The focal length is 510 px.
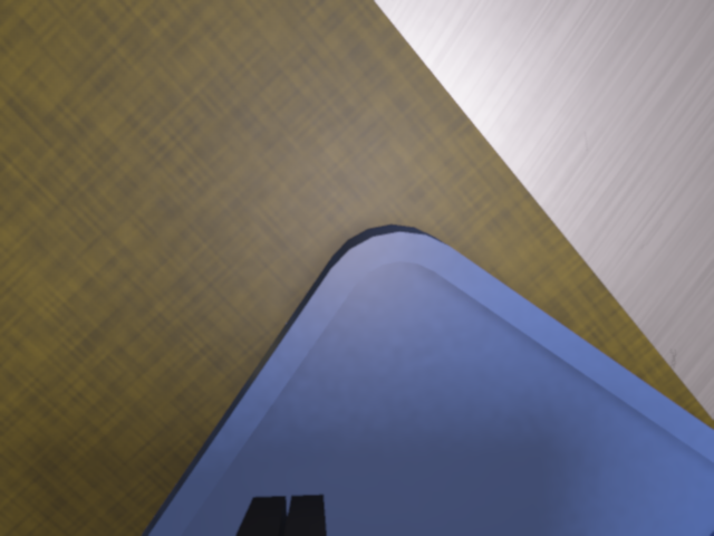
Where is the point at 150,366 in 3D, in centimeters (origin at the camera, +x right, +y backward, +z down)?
(-4.2, -10.3, 2.0)

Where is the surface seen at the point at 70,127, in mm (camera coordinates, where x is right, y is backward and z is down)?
(-52, -94, -26)

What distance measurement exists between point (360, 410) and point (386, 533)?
2.8 cm

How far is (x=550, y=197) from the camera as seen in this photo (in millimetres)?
101

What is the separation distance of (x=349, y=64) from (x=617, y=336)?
76 mm

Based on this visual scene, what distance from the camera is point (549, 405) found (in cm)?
10.4

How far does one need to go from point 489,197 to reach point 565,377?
0.040 m

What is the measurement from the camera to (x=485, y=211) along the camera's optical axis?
10.0 centimetres

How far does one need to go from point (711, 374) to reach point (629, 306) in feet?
0.081

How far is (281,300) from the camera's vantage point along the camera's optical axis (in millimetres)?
101

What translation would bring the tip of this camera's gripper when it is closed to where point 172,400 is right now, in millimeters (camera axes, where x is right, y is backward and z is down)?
(-25, -8, -18)

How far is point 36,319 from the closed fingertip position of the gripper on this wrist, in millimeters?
61

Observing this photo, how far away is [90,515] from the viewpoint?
0.108 meters

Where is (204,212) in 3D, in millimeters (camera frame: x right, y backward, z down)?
(-29, -97, -11)

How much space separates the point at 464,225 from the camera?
0.100 meters

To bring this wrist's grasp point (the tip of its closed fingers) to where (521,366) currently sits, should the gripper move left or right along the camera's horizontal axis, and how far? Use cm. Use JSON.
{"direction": "right", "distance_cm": 4.6}

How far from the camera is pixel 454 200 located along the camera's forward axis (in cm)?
9.9

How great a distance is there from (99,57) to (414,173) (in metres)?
0.061

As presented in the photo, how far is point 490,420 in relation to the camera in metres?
0.104

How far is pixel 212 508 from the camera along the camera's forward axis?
0.346 feet

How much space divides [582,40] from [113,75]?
8.7 centimetres
